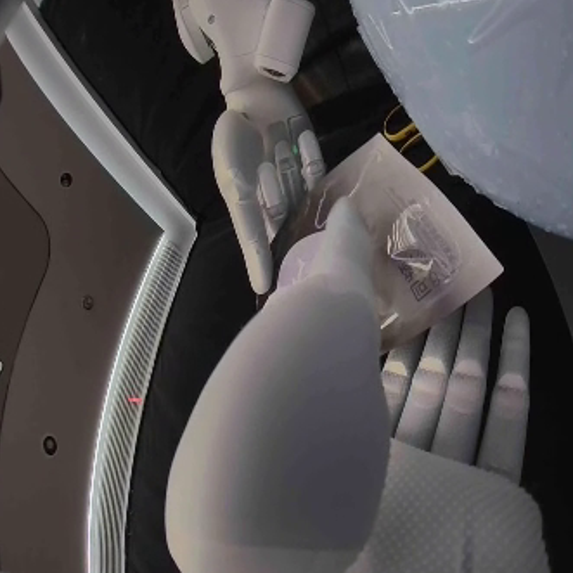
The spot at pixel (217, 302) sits 112.9 centimeters from the camera.
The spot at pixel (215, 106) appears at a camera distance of 110.5 centimeters.
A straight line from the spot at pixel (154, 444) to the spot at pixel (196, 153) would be 127.9 centimeters long.
